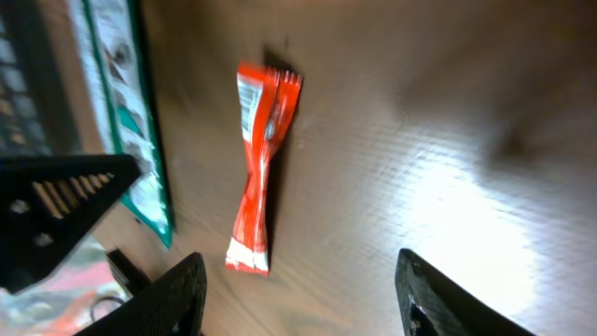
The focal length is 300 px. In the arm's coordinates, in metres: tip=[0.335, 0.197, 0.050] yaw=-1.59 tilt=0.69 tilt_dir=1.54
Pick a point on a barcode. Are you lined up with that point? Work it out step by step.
Barcode: at (249, 87)
Spot straight below the gripper: (384, 199)
Gap right in the image ≈ -0.071 m
Gap up in the image ≈ 0.045 m
Image right, in the arm's axes = (cos(yaw), sin(yaw)) = (cos(-1.59), sin(-1.59)) = (-0.019, -1.000)
Image up, in the arm's axes = (-sin(yaw), cos(yaw)) = (1.000, -0.019)
Move = gap right · image right + gap up · image up = -0.071 · (-0.019, -1.000) + 0.045 · (1.000, -0.019) = (0.046, 0.070) m
New position = tip + move = (0.335, 0.197) + (0.046, 0.070) = (0.381, 0.267) m
Length of the move = √(0.046² + 0.070²) = 0.084 m
Lined up (within 0.02 m)? 0.084 ≥ 0.02, so no
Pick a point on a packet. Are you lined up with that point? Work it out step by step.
Packet: at (268, 85)
Spot straight below the gripper: (384, 199)
Gap right in the image ≈ -0.063 m
Gap up in the image ≈ 0.046 m
Image right, in the arm's axes = (cos(yaw), sin(yaw)) = (cos(-1.59), sin(-1.59)) = (-0.019, -1.000)
Image up, in the arm's axes = (-sin(yaw), cos(yaw)) = (1.000, -0.019)
Move = gap right · image right + gap up · image up = -0.063 · (-0.019, -1.000) + 0.046 · (1.000, -0.019) = (0.047, 0.062) m
New position = tip + move = (0.335, 0.197) + (0.047, 0.062) = (0.382, 0.259) m
Length of the move = √(0.047² + 0.062²) = 0.078 m
Lined up (within 0.02 m)? 0.078 ≥ 0.02, so no
